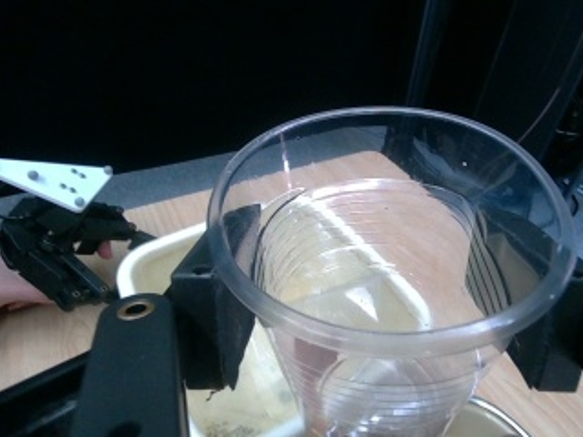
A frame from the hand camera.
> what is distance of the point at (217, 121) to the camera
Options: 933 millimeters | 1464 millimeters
1464 millimeters
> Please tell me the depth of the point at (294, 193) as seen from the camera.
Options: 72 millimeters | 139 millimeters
139 millimeters
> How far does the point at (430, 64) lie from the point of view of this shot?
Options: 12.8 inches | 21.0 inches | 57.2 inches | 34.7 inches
57.2 inches
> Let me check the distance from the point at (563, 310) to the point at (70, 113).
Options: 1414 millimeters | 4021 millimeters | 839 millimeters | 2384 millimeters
1414 millimeters
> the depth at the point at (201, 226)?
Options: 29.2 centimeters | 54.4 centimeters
29.2 centimeters
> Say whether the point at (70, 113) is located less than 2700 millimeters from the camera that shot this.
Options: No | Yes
Yes
